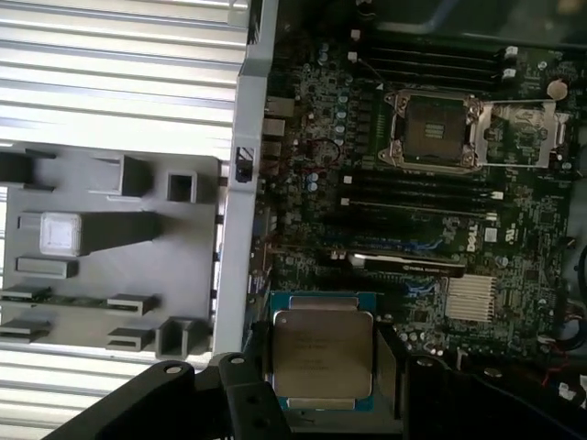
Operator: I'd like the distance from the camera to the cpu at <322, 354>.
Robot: 16 centimeters.
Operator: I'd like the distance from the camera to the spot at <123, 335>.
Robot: 36 centimeters.
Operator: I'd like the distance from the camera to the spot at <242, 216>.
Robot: 21 centimeters.
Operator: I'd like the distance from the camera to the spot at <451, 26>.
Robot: 33 centimeters.
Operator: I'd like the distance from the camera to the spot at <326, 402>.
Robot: 16 centimeters.
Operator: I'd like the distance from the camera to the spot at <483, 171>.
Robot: 35 centimeters.
